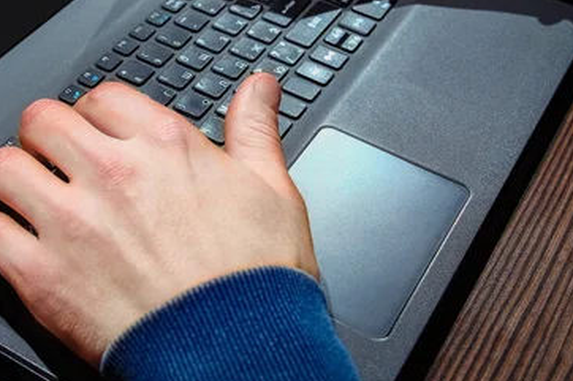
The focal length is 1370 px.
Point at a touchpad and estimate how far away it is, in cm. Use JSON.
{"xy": [372, 226], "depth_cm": 55.3}
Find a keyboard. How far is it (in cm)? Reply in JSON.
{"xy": [214, 54], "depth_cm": 62.8}
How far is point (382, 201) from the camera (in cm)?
56.4
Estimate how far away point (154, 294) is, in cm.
50.2
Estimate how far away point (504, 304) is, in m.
0.56
